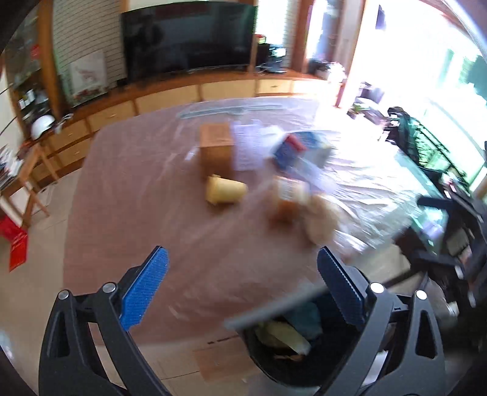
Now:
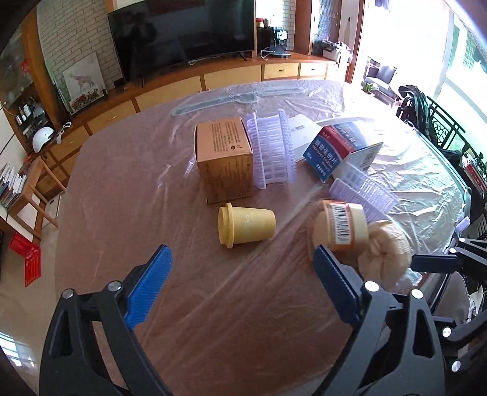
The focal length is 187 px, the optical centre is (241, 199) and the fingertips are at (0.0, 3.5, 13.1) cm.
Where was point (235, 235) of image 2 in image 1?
[219, 194]
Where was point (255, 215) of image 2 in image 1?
[233, 184]
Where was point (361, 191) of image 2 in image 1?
[310, 177]
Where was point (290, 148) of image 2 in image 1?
[263, 147]
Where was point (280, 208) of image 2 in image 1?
[251, 183]
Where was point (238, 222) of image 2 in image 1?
[221, 186]
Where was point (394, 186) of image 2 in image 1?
[347, 181]
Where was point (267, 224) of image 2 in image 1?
[240, 190]
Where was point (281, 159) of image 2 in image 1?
[255, 154]
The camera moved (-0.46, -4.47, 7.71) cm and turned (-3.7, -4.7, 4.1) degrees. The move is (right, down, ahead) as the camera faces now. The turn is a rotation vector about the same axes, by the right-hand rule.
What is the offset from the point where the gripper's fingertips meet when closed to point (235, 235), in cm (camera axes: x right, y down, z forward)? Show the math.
Match in image 1: (219, 194)
Lens distortion: small
Corrected for the turn = (219, 194) rotated by (3.7, 4.7, -4.1) degrees = (234, 183)
Disparity in y = 183 - 235 = -52 px
Pixels from centre = 183 - 199 = -16 px
Depth = (focal length × move down - pixels from centre × move ahead) / disparity = (187 × (-4.47) - (-16) × 7.71) / (-52) = (-835.89 - (-123.36)) / (-52) = -712.53 / (-52) = 13.7 cm
Right of the camera = (x - centre x) × depth / focal length = (235 - 241) × 13.7 / 187 = -0.4 cm
Down from the camera = (y - centre y) × depth / focal length = (235 - 199) × 13.7 / 187 = 2.6 cm
Offset = (right, down, depth) - fingertips = (-0.4, 2.6, 13.7) - (0.0, 3.5, 13.1) = (-0.4, -0.9, 0.6) cm
Between the fingers? maybe
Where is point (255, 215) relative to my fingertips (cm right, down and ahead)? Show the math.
Match in image 1: (233, 184)
Lens distortion: small
Corrected for the turn = (233, 184) rotated by (3.7, 4.7, -4.1) degrees = (247, 172)
Disparity in y = 172 - 215 = -43 px
Pixels from centre = 172 - 199 = -27 px
Depth = (focal length × move down - pixels from centre × move ahead) / disparity = (187 × (-4.47) - (-27) × 7.71) / (-43) = (-835.89 - (-208.17)) / (-43) = -627.72 / (-43) = 14.6 cm
Right of the camera = (x - centre x) × depth / focal length = (255 - 241) × 14.6 / 187 = 1.1 cm
Down from the camera = (y - centre y) × depth / focal length = (215 - 199) × 14.6 / 187 = 1.2 cm
Offset = (right, down, depth) - fingertips = (1.1, 1.2, 14.6) - (0.0, 3.5, 13.1) = (1.1, -2.3, 1.5) cm
Between the fingers? no
